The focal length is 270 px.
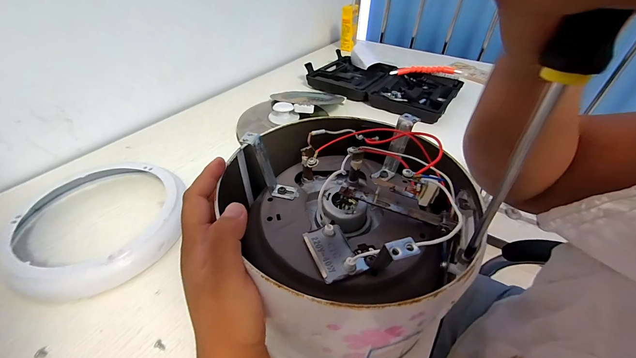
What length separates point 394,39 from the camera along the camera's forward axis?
3.921ft

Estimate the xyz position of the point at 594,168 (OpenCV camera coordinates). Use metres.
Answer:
(0.236, -0.009, 0.233)

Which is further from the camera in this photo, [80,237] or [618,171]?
[80,237]

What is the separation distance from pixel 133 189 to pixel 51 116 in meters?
0.189

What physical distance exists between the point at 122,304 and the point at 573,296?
0.411 m

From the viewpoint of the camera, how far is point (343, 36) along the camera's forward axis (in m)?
0.943

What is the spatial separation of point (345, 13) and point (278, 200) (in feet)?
2.896

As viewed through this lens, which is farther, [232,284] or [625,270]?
[625,270]

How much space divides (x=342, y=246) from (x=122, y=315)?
24.6 cm

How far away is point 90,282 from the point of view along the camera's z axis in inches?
11.15

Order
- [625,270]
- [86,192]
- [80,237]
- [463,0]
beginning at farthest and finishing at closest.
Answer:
[463,0] > [86,192] > [80,237] > [625,270]

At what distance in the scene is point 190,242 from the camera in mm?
187

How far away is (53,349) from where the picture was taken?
0.254m

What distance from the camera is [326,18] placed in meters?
1.107

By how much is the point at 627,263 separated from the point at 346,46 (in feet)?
3.091

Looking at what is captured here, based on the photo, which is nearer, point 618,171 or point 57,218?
point 618,171

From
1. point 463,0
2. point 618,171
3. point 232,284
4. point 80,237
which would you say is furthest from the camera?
point 463,0

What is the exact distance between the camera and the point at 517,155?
0.430ft

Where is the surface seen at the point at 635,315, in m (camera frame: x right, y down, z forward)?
(0.203, 0.087, 0.174)

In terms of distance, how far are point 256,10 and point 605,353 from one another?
126.7 centimetres

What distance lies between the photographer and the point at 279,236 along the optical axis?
21.9 centimetres

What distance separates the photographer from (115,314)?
0.279 meters

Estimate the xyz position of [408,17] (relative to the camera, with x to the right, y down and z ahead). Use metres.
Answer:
(0.372, -0.664, 1.116)
